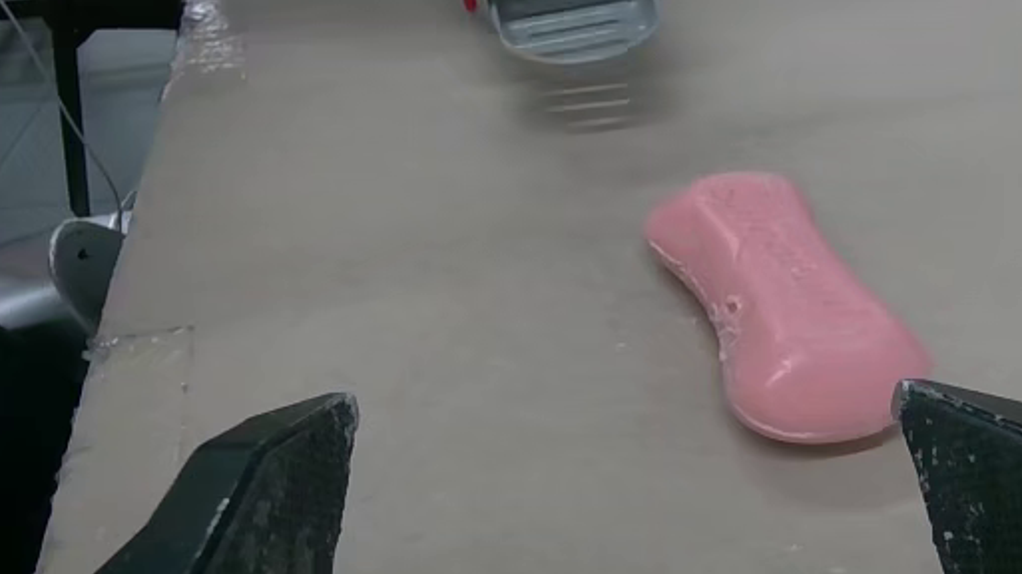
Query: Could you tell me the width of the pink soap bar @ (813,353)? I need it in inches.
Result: Around 1.4 inches
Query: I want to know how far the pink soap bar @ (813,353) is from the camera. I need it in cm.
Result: Around 16.1 centimeters
